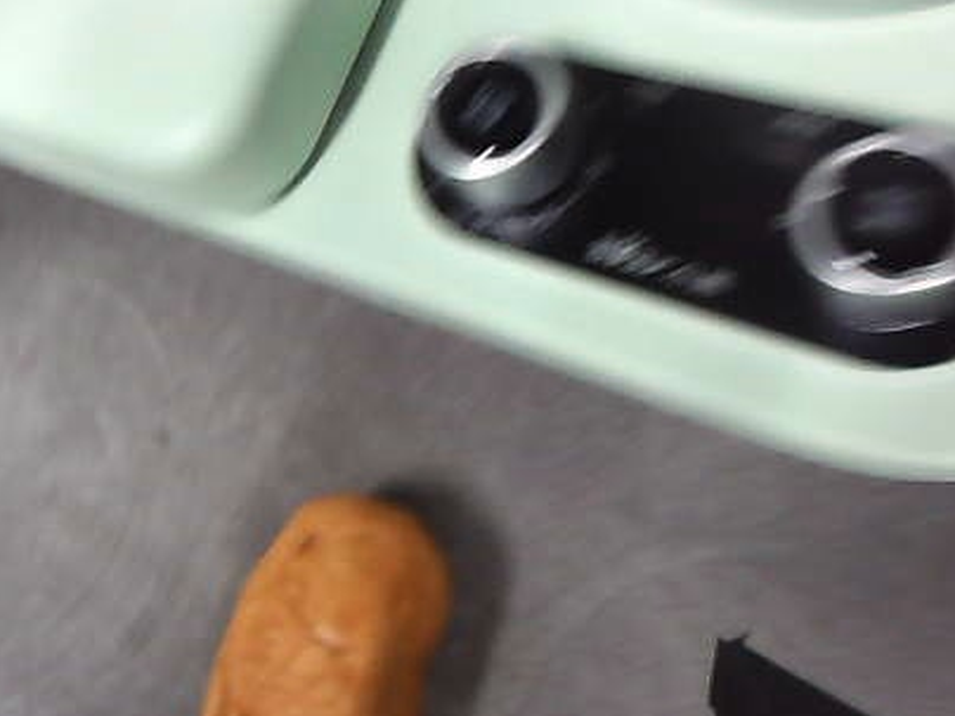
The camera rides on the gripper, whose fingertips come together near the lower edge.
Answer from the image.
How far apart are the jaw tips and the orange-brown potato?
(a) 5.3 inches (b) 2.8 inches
a
